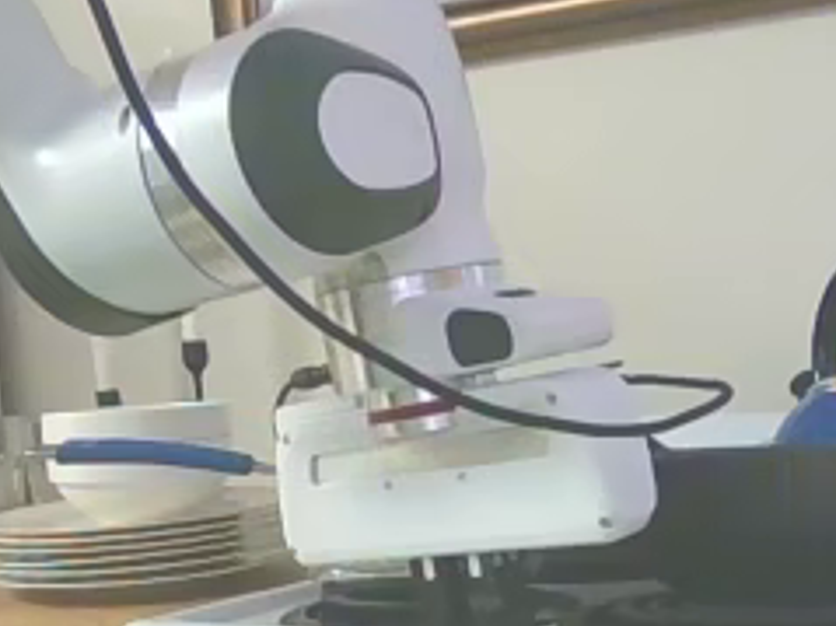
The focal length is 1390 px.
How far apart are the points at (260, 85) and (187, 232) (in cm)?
6.2
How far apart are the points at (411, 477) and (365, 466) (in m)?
0.030
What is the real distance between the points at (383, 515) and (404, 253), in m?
0.127
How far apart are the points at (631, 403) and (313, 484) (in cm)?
17.1
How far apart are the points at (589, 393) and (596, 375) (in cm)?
1.4
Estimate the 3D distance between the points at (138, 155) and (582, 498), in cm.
21.8
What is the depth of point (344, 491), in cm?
65.5
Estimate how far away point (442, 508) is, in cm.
62.1
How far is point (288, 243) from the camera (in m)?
0.513
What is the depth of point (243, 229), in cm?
51.0
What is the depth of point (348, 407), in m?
0.644
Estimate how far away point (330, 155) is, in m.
0.504
